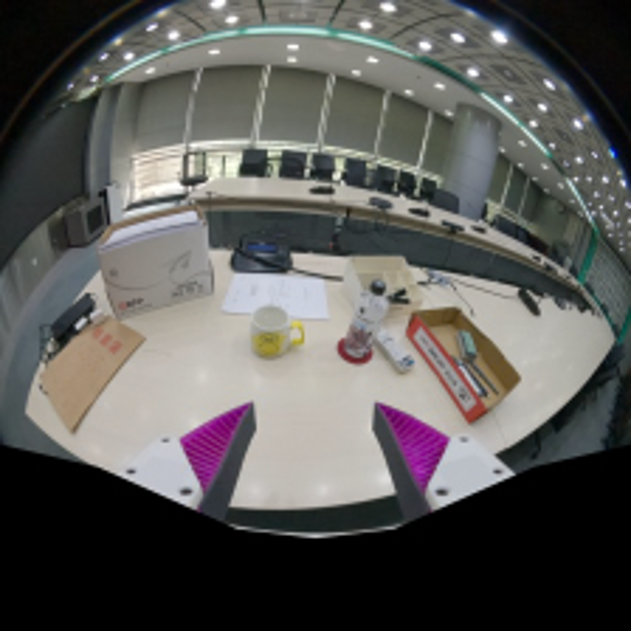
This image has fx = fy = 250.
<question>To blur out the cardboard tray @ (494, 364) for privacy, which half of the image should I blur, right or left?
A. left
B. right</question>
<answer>B</answer>
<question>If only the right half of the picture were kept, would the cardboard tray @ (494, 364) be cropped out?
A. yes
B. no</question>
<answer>B</answer>
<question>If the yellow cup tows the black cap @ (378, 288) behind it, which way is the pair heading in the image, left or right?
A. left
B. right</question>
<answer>A</answer>
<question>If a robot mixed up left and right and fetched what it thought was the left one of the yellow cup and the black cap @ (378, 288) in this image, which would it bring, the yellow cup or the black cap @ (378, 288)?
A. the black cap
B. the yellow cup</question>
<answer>A</answer>
